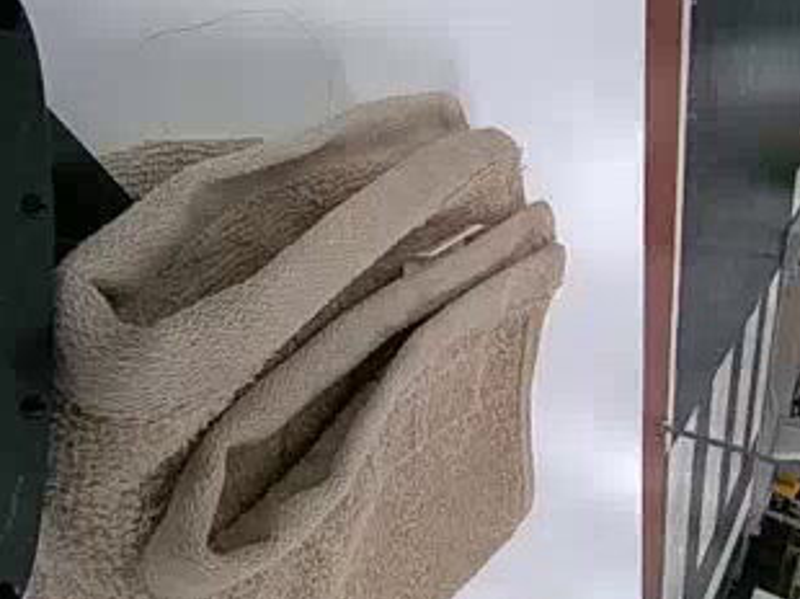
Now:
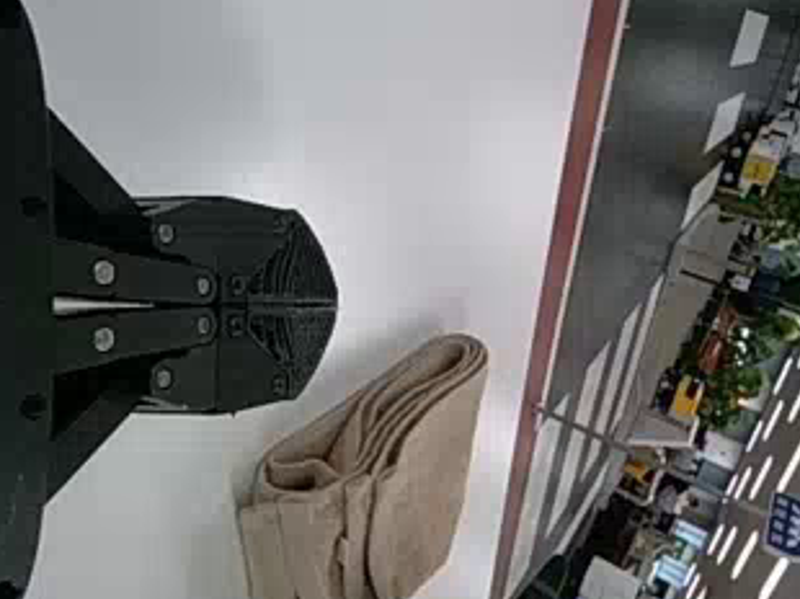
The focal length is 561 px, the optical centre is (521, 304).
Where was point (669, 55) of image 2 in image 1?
[746, 31]
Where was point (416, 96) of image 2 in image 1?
out of view
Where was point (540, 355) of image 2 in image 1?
[659, 369]
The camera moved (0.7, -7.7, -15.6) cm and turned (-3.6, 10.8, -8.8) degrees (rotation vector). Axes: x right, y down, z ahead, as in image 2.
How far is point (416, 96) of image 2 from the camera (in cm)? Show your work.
In image 1: out of view, so can't triangulate
Depth by eye ≈ 32.6 cm
